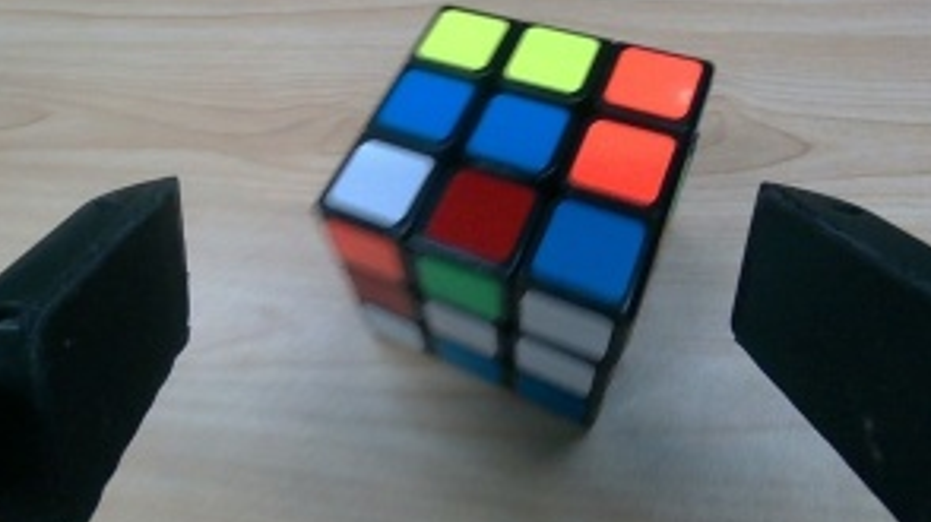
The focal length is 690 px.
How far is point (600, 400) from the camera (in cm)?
13.6
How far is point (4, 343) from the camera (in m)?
0.063
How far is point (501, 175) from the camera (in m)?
0.117
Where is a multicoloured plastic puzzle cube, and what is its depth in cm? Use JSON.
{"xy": [498, 197], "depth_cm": 11.5}
